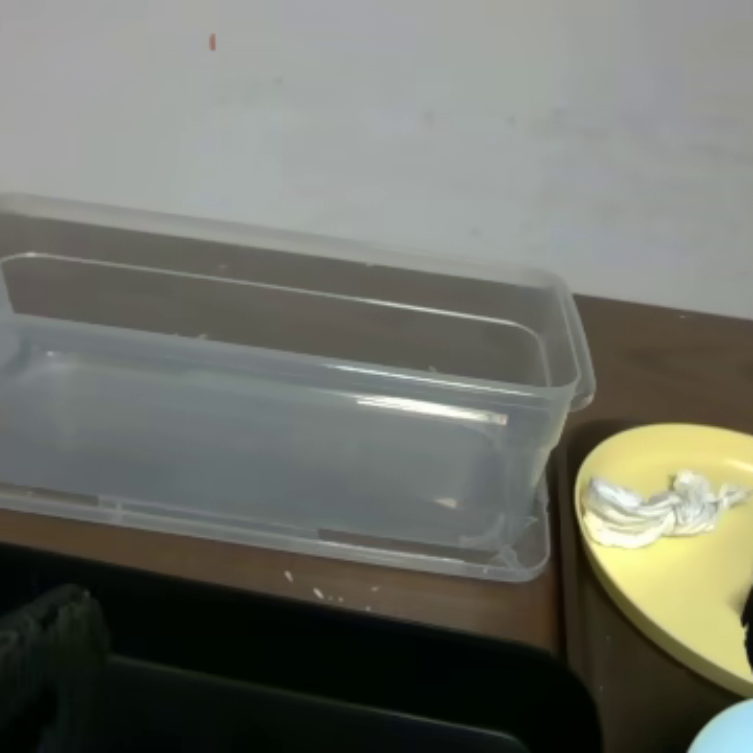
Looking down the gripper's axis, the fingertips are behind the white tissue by 20.0 centimetres.
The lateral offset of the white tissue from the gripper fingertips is 10.3 centimetres to the right.
